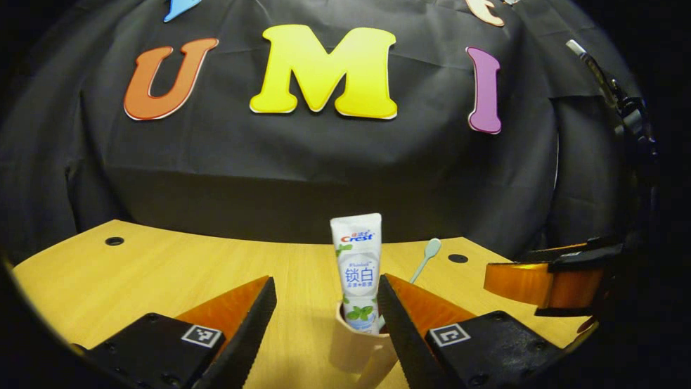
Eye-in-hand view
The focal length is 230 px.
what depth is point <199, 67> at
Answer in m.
0.397 metres

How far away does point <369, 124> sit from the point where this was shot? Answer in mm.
474 millimetres

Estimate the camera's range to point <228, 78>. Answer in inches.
16.4 inches

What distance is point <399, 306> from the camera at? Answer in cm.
10.4 centimetres

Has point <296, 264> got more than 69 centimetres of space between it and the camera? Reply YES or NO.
NO

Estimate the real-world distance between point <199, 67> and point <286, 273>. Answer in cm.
60.1 centimetres

